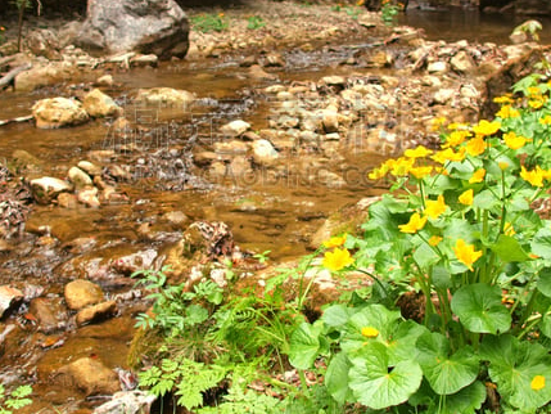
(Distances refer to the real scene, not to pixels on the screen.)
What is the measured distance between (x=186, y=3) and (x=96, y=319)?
12.0m

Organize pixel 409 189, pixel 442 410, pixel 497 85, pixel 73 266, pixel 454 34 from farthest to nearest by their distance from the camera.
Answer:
1. pixel 454 34
2. pixel 497 85
3. pixel 73 266
4. pixel 409 189
5. pixel 442 410

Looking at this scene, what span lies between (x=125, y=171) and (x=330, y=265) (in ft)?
9.97

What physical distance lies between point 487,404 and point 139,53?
763cm

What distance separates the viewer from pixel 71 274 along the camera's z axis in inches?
117

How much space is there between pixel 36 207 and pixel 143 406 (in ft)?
7.17

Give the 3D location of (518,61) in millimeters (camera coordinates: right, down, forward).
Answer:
(2186, -1321, 5323)

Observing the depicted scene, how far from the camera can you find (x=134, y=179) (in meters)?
4.23

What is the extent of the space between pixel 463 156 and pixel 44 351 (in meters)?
1.76

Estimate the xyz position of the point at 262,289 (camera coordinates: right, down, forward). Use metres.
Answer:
(-0.05, 0.32, 2.40)

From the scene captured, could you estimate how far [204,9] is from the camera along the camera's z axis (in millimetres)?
12751

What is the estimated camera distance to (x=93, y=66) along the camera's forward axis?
25.6 feet

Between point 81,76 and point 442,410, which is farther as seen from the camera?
point 81,76

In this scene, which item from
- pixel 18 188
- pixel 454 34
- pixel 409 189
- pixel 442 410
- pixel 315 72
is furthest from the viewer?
pixel 454 34

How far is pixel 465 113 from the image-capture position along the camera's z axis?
5.68m

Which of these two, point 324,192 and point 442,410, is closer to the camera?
point 442,410

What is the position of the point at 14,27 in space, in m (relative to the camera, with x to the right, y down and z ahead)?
(-4.07, -2.79, 8.89)

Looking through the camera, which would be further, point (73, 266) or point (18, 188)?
point (18, 188)

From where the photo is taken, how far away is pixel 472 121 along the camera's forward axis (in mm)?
5440

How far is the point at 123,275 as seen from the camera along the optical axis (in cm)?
299

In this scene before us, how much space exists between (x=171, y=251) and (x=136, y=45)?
5987 millimetres

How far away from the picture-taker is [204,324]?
232 cm

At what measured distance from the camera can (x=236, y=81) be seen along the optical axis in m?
7.26
